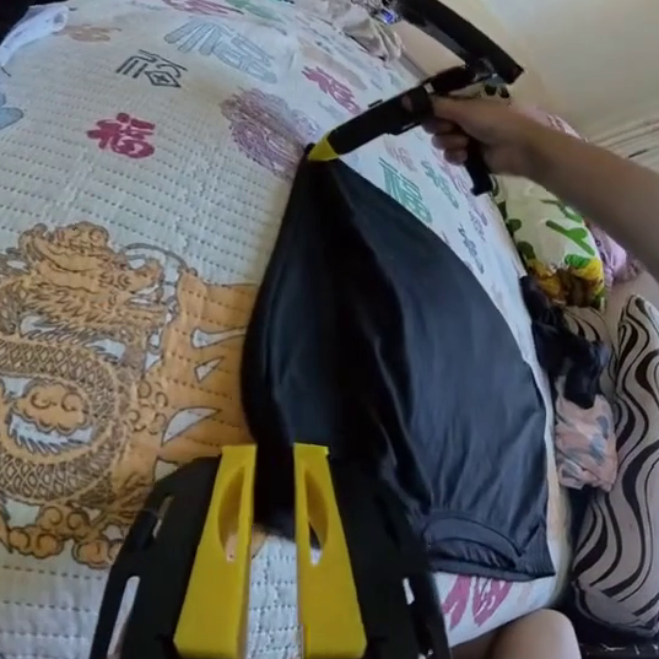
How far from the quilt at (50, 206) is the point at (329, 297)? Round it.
21 cm
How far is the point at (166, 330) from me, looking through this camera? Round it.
19 cm
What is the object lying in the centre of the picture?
It is a black piece of clothing.
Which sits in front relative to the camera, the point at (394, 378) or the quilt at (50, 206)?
The quilt
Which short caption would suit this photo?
Handling dark clothing on a bed with two grippers.
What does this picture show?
A person's hand holds a yellow-tipped gripper tool at one end of a black garment spread on a patterned bed cover, while another yellow-and-black gripper reaches in from the bottom.
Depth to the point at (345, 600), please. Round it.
6 cm
